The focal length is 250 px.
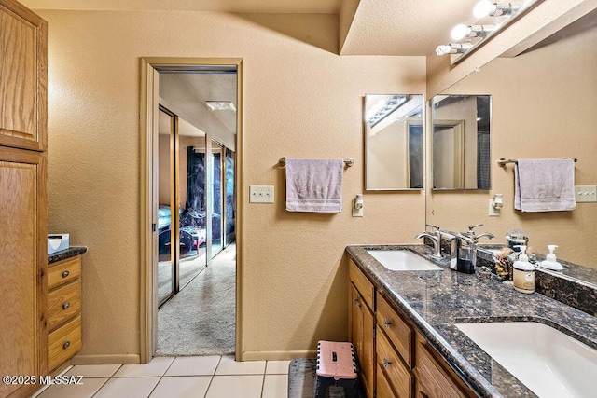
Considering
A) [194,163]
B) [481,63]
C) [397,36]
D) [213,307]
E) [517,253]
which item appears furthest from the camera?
[194,163]

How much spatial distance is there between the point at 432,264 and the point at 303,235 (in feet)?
2.67

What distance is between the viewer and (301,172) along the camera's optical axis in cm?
171

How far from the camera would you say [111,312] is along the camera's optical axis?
173 cm

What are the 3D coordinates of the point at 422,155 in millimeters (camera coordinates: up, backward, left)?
(313, -1783, -881)

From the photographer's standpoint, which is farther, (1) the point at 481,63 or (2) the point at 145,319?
(2) the point at 145,319

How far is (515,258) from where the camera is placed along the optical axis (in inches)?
41.3

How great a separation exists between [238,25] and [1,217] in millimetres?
1718

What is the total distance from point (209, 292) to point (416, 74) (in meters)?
2.95

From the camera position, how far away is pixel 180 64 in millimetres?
1735

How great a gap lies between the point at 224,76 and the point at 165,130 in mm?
890

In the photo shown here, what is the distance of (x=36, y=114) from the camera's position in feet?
4.26

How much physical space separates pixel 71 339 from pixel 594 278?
264cm

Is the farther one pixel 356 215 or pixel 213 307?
pixel 213 307

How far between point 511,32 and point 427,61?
676mm

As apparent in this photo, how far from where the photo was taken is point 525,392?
0.47 meters

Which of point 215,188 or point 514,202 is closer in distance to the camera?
point 514,202

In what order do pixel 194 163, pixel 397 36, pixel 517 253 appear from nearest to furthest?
1. pixel 517 253
2. pixel 397 36
3. pixel 194 163

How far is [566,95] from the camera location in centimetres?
85

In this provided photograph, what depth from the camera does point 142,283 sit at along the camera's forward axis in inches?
67.8

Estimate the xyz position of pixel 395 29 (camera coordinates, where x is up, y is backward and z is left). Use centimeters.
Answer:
(102, -150, -58)

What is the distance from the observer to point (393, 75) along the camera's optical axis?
5.86 feet

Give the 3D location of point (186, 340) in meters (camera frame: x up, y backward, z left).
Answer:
(-1.11, -1.96, 0.88)
